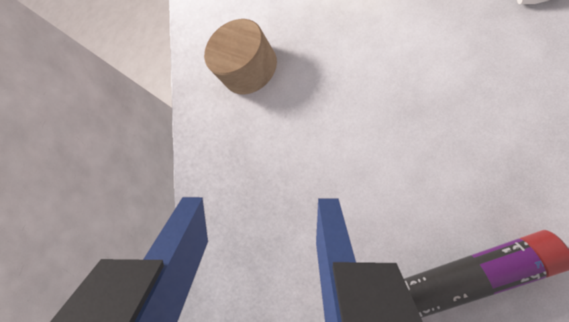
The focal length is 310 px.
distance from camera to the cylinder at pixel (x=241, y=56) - 8.0in
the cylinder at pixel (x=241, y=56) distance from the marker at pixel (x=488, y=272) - 7.1in
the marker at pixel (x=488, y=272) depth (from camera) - 5.2in
